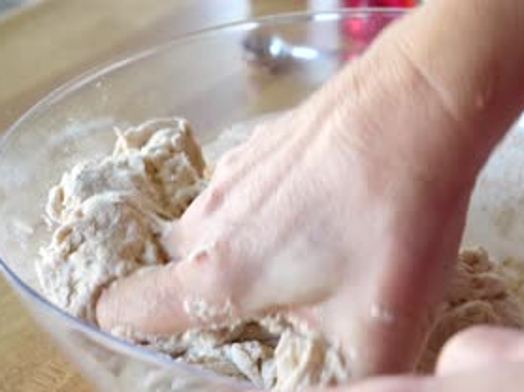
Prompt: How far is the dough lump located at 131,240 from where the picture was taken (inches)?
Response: About 17.2 in

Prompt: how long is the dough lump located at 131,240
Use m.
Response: About 0.170 m

